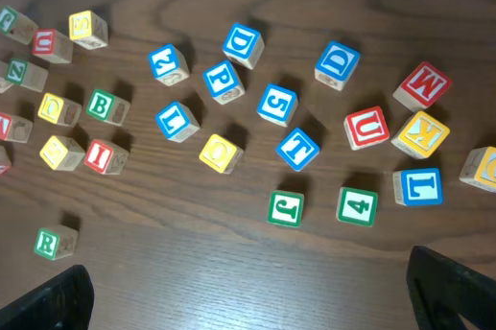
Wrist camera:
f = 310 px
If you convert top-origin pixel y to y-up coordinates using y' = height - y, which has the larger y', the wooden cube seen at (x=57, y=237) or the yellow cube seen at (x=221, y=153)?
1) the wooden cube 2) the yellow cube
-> 2
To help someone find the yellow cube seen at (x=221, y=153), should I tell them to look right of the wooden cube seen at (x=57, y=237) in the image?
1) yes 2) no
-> 1
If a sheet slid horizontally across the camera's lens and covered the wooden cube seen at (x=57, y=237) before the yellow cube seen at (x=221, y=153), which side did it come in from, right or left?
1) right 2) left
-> 2
